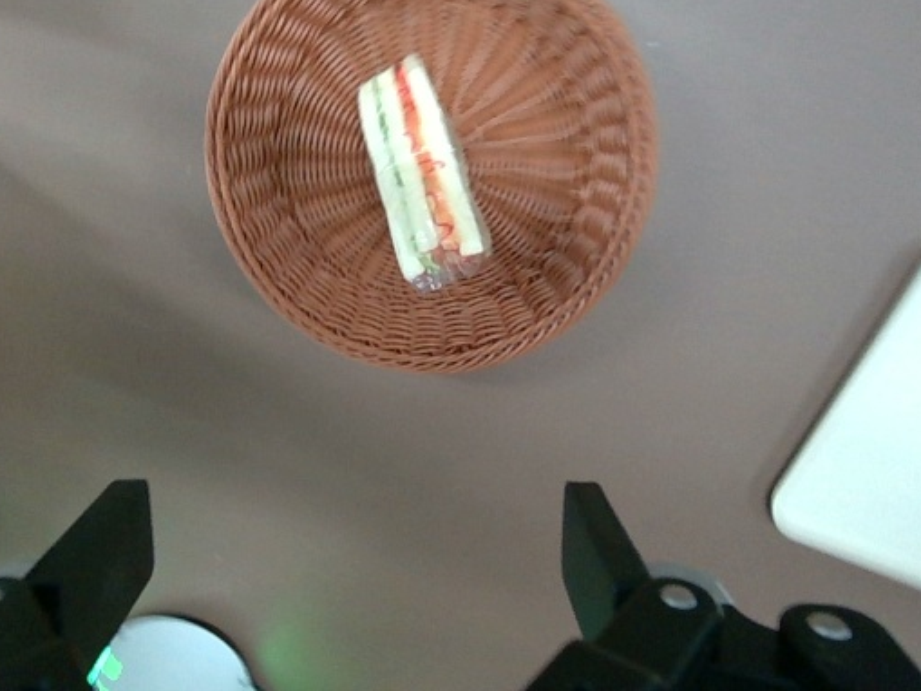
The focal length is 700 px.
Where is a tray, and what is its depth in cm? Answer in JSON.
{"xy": [909, 438], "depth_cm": 54.0}
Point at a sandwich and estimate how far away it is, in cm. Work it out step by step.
Location: (420, 176)
Edges: (378, 187), (460, 158)
Size in the image = √((460 - 378)² + (187 - 158)²) = 87 px
True size ≈ 5.2 cm
Distance = focal length × true size / size in the image = 700 × 5.2 / 87 = 41.8 cm
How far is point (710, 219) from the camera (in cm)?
50.6
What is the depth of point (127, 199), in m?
0.540
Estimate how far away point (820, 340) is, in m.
0.526
